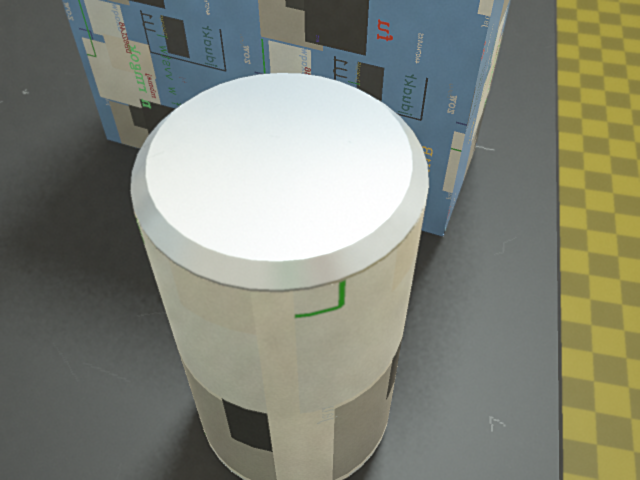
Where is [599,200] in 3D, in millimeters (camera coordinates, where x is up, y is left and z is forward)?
(66, -467, 1154)

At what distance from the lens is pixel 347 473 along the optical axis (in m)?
0.222

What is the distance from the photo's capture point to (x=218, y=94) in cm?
16.4

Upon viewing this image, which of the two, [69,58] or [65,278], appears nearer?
[65,278]

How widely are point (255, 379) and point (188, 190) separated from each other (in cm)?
4.9

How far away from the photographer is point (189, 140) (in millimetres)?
154

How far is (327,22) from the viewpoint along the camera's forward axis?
235 millimetres

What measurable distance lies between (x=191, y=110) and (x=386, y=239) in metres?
0.057

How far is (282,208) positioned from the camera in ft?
0.464

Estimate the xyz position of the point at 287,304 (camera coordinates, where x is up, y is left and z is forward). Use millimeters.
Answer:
(-13, 6, 138)

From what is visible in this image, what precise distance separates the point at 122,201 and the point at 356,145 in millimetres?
182

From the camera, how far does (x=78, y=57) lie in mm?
374

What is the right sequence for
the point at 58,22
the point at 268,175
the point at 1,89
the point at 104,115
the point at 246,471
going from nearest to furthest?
the point at 268,175 < the point at 246,471 < the point at 104,115 < the point at 1,89 < the point at 58,22

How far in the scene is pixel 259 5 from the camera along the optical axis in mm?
240

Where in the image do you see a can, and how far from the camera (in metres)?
(285, 265), 0.133 metres

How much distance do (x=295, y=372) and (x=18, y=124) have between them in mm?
246

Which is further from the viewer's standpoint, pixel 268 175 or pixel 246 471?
pixel 246 471

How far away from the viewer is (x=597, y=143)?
1.241 meters
